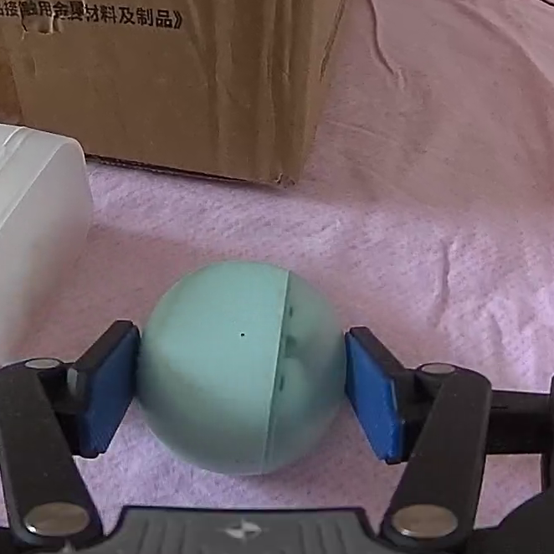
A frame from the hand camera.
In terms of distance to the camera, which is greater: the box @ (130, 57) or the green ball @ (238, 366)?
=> the box
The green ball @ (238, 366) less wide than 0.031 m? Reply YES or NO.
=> NO
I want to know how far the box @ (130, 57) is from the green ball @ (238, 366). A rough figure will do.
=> around 10 cm
